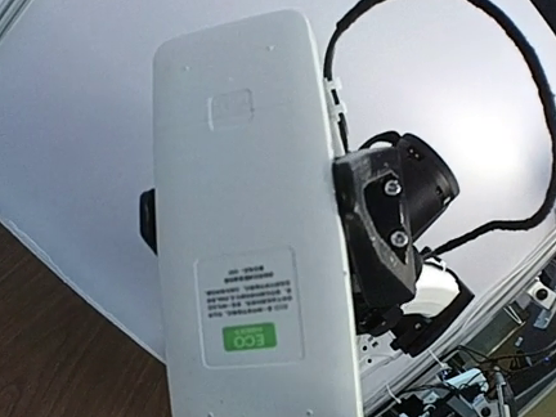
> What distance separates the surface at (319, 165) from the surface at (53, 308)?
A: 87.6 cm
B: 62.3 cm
B
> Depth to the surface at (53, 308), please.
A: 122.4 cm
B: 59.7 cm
B
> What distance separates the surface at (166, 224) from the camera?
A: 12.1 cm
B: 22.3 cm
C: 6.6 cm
A
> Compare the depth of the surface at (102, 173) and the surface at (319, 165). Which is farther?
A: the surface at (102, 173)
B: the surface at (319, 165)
A
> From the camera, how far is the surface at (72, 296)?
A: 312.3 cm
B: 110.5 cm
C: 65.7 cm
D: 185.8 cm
C
